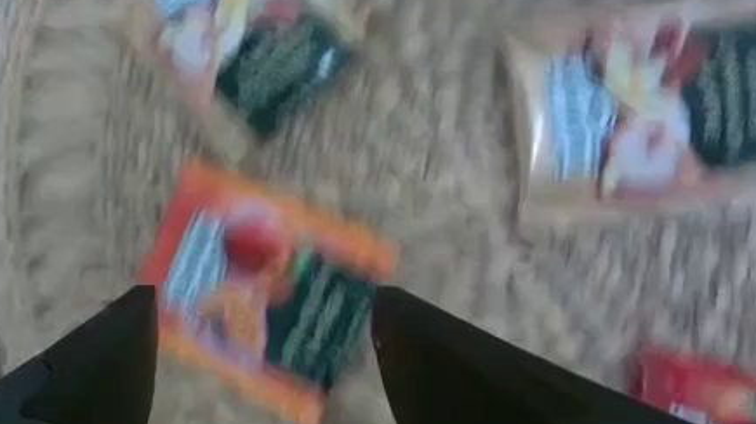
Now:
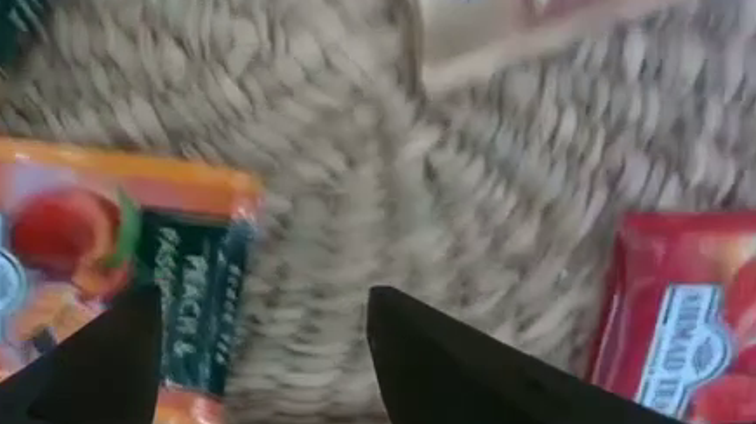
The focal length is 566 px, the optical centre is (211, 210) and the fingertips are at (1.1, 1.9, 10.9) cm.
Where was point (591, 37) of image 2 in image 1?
[638, 219]
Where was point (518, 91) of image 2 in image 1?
[583, 246]
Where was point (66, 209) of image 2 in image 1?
[265, 231]
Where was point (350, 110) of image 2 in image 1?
[467, 221]
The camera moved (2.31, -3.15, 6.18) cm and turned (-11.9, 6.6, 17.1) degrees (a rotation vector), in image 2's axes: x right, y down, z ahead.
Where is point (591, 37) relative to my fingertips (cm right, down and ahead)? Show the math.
In image 1: (638, 219)
Lens distortion: small
With the camera's turn undone = (638, 219) rotated by (11.9, -6.6, -17.1) degrees = (526, -8)
Disparity in x = 526 - 591 = -65 px
Pixels from centre = 526 - 211 = 315 px
Depth = (focal length * move right - pixels from centre * move ahead) / disparity = (566 * 2.31 - 315 * 6.18) / (-65) = (1307.46 - 1946.7) / (-65) = -639.24 / (-65) = 9.8 cm
Right of the camera = (x - centre x) * depth / focal length = (591 - 211) * 9.8 / 566 = 6.6 cm
Down from the camera = (y - centre y) * depth / focal length = (37 - 210) * 9.8 / 566 = -3.0 cm
Offset = (right, down, depth) - fingertips = (6.6, -3.0, 9.8) - (1.1, 1.9, 10.9) = (5.5, -4.9, -1.1) cm
Is that point where the fingertips would close? no
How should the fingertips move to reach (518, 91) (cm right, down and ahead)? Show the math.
In image 1: (583, 246)
Lens distortion: small
With the camera's turn undone = (583, 246) rotated by (11.9, -6.6, -17.1) degrees = (482, 33)
Disparity in y = 33 - 91 = -58 px
Pixels from centre = 33 - 210 = -177 px
Depth = (focal length * move down - pixels from centre * move ahead) / disparity = (566 * (-3.15) - (-177) * 6.18) / (-58) = (-1782.9 - (-1093.86)) / (-58) = -689.04 / (-58) = 11.9 cm
Right of the camera = (x - centre x) * depth / focal length = (518 - 211) * 11.9 / 566 = 6.5 cm
Down from the camera = (y - centre y) * depth / focal length = (91 - 210) * 11.9 / 566 = -2.5 cm
Offset = (right, down, depth) - fingertips = (6.5, -2.5, 11.9) - (1.1, 1.9, 10.9) = (5.4, -4.4, 1.0) cm
Is that point where the fingertips would close? no
